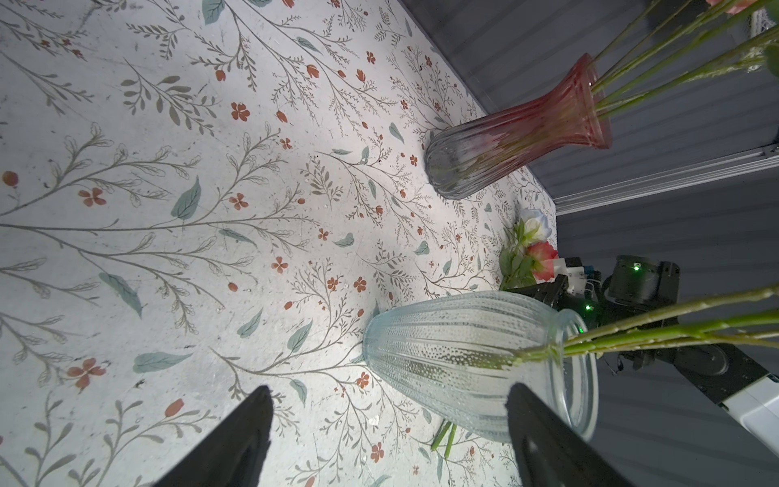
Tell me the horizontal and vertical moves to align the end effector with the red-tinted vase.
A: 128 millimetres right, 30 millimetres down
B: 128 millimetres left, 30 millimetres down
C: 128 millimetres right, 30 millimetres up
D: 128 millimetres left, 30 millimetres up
C

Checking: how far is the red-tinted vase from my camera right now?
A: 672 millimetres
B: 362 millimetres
B

